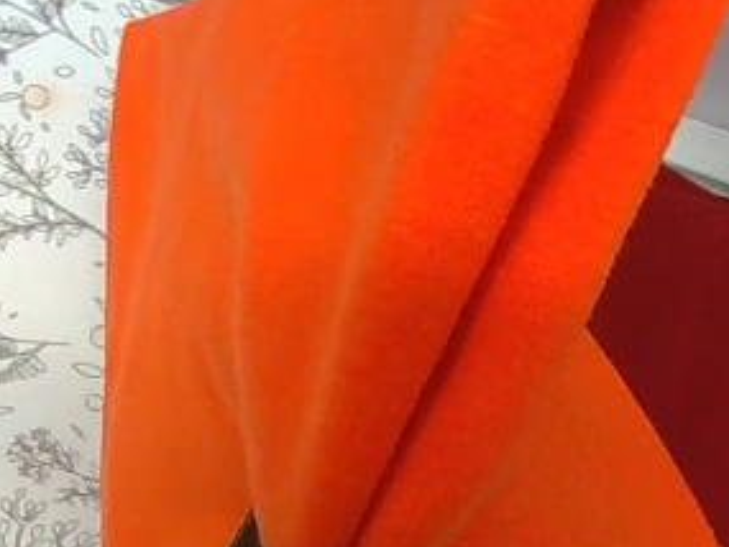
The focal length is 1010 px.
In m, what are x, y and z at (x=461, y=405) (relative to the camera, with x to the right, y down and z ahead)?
(0.009, 0.012, 0.091)

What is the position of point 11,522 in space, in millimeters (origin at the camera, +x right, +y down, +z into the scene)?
(-119, 84, 326)

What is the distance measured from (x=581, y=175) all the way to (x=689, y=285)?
11.49 inches

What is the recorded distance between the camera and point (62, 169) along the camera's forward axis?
355mm

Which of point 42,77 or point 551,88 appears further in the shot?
point 42,77

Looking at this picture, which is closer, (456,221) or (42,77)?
(456,221)

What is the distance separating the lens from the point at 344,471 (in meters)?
0.09

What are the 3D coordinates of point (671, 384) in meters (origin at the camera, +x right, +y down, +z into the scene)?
(0.108, 0.040, 0.355)

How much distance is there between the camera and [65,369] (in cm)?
34.0

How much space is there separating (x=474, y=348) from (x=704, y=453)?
288mm

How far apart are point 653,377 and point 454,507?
0.28 metres

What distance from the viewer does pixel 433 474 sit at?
0.299ft

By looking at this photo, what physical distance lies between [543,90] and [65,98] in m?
0.30

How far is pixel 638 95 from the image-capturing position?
3.58 inches

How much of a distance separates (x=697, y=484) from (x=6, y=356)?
0.24 m

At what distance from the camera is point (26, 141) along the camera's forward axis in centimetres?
35.6

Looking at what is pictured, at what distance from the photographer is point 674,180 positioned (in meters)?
0.38

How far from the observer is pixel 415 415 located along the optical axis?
9.1 centimetres

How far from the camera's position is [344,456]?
90mm
